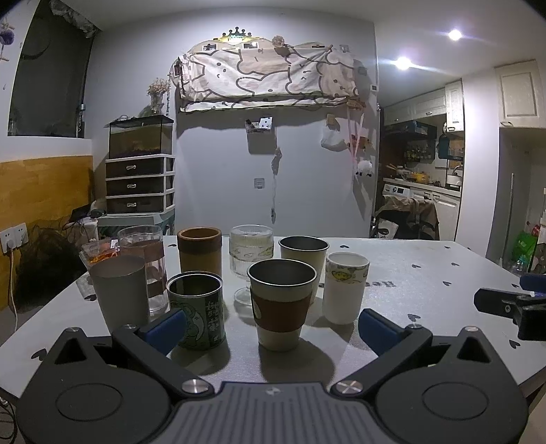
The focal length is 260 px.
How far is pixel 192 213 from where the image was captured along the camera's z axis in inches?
56.01

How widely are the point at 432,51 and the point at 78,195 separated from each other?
2586 mm

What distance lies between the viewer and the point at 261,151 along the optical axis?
1.378 metres

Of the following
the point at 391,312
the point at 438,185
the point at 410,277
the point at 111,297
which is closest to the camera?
the point at 111,297

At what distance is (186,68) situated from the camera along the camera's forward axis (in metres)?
1.209

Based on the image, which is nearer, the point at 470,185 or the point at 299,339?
the point at 299,339

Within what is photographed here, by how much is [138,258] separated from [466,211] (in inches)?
92.57

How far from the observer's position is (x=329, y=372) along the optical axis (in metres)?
0.272

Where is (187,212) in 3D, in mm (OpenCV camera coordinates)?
(-481, -58, 1421)

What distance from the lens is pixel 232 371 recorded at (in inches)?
10.64

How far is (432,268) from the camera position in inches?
23.97

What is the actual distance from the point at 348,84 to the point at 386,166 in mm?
2464

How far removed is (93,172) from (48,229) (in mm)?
634

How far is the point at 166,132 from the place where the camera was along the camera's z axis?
47.87 inches

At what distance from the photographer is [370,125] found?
1.360m

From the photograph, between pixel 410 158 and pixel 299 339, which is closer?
pixel 299 339

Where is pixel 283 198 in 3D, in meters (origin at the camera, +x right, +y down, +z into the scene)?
(0.059, -0.130, 1.439)

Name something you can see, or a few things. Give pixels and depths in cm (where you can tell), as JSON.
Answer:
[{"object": "brown cup", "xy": [199, 251], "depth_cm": 38.9}, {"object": "grey tumbler", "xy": [121, 292], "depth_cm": 26.0}, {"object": "sleeved cup", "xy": [281, 304], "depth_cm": 28.6}, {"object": "table", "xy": [413, 274], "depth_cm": 56.7}, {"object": "green tin", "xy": [198, 311], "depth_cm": 29.2}, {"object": "ribbed goblet", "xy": [251, 260]}]
